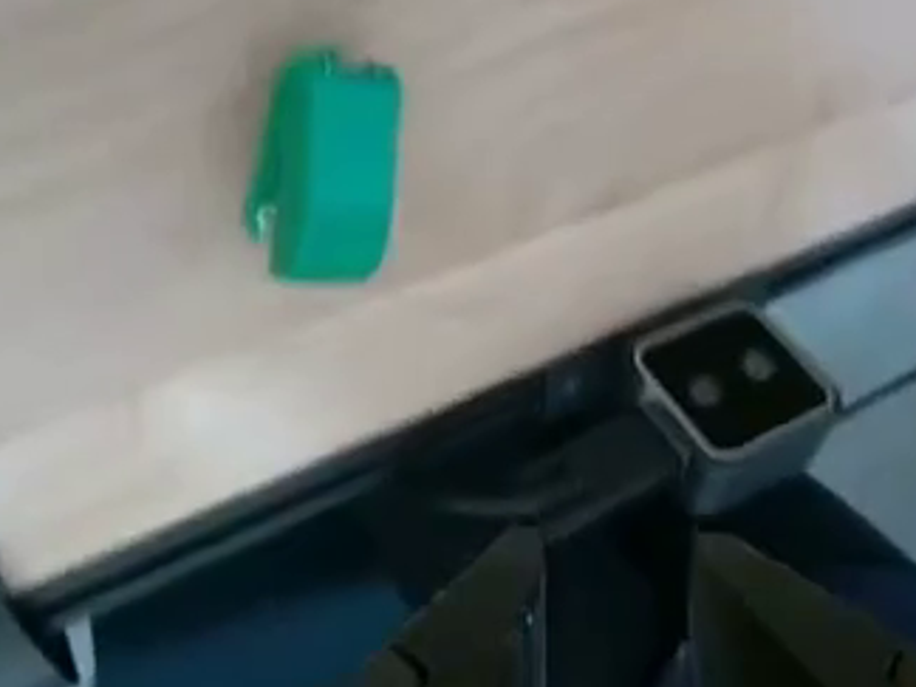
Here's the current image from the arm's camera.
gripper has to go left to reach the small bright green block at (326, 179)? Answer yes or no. Yes
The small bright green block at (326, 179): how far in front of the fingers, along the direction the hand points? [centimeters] 6.0 cm
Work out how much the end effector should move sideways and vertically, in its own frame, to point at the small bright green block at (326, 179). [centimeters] Left 4.4 cm / up 3.8 cm
